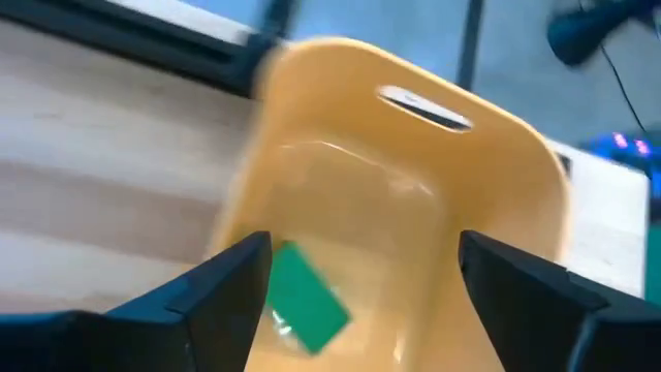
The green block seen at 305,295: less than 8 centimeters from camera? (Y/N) N
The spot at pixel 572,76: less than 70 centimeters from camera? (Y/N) N
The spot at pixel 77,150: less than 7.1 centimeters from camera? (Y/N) N
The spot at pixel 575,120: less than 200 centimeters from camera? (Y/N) Y
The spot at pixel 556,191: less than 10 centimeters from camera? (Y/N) N
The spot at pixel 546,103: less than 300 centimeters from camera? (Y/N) Y
